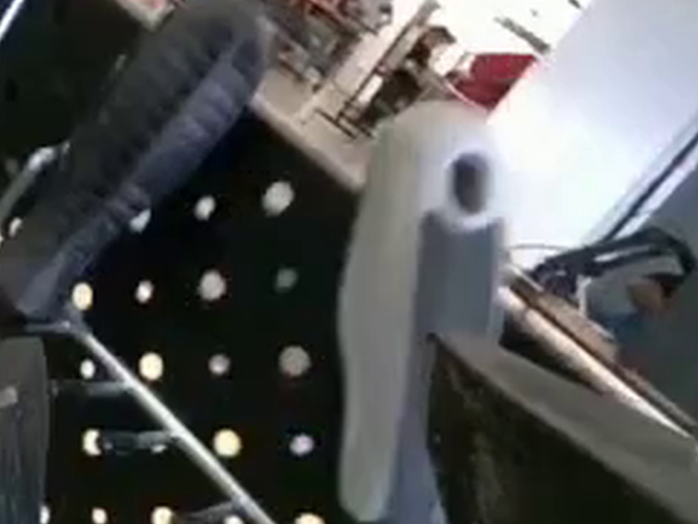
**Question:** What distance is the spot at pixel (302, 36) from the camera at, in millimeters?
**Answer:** Around 4529 millimeters.

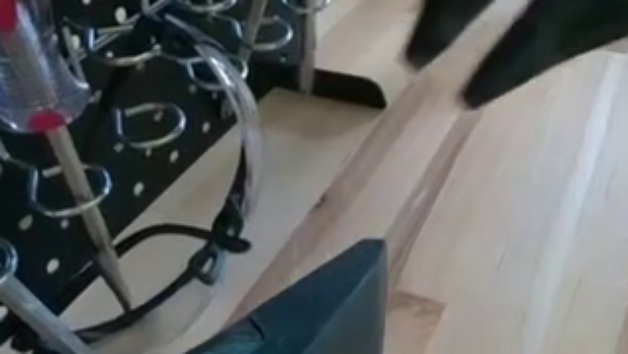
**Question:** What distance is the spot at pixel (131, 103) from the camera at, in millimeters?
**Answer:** Around 307 millimeters.

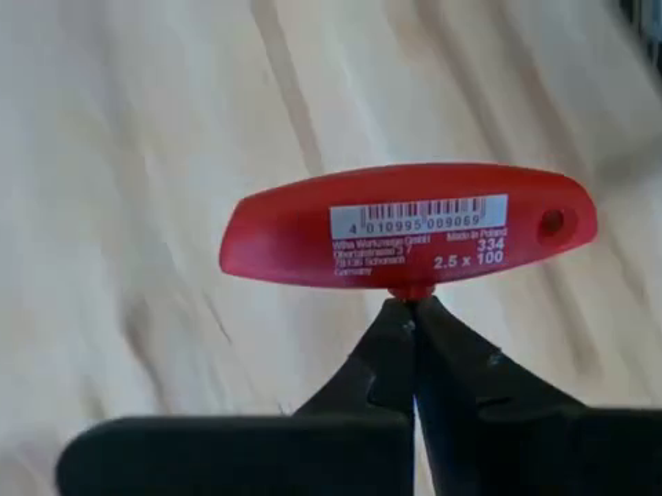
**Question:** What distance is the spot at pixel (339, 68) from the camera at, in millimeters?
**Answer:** Around 297 millimeters.

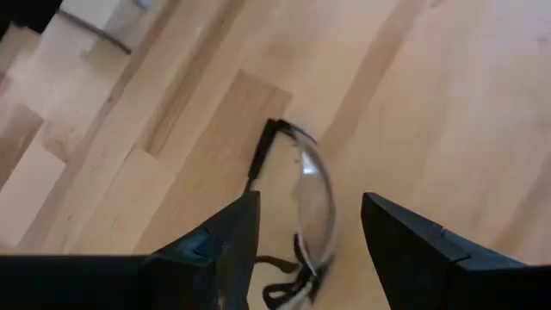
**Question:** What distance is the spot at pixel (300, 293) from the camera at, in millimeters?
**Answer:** Around 161 millimeters.

